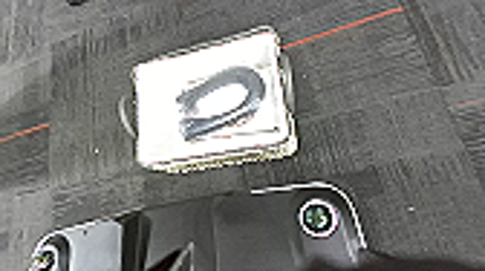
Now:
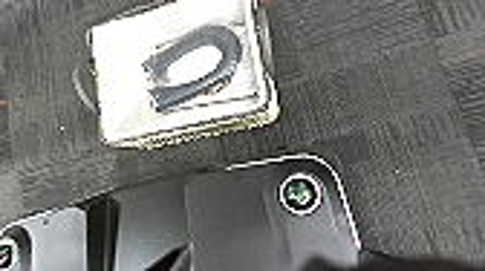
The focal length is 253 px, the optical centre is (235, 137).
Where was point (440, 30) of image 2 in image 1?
[446, 79]
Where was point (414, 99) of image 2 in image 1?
[424, 140]
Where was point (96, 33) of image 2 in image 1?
[141, 70]
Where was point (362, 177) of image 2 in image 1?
[376, 212]
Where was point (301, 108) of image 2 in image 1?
[318, 143]
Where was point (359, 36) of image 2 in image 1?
[371, 81]
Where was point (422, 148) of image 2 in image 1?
[434, 187]
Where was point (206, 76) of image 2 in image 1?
[232, 110]
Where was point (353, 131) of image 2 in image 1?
[367, 167]
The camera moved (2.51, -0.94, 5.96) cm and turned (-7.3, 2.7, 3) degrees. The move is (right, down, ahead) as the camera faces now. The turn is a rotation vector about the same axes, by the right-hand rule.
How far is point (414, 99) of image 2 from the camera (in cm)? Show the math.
Same point in image 1: (424, 140)
Lens distortion: small
With the camera's turn undone = (424, 140) rotated by (7.3, -2.7, -3) degrees = (407, 99)
Disparity in x = 407 − 414 = -7 px, too small to triangulate
Depth by eye ≈ 56.4 cm
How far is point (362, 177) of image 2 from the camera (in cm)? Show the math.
Same point in image 1: (376, 212)
Lens distortion: small
With the camera's turn undone = (376, 212) rotated by (7.3, -2.7, -3) degrees = (360, 170)
Disparity in y = 170 − 177 = -7 px, too small to triangulate
Depth by eye ≈ 57.7 cm
